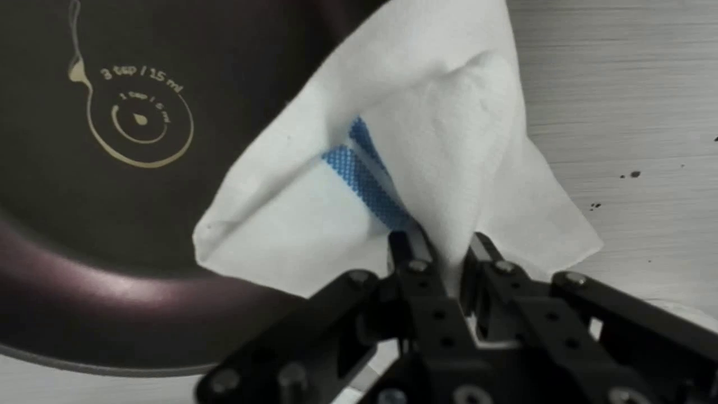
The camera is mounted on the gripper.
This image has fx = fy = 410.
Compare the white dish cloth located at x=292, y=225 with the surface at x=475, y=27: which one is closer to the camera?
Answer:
I'd say the surface at x=475, y=27.
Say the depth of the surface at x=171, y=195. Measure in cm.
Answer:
26.3 cm.
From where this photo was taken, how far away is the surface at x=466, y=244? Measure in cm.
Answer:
Depth: 14.5 cm.
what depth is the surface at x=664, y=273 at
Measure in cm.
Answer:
Somewhere near 33.9 cm.
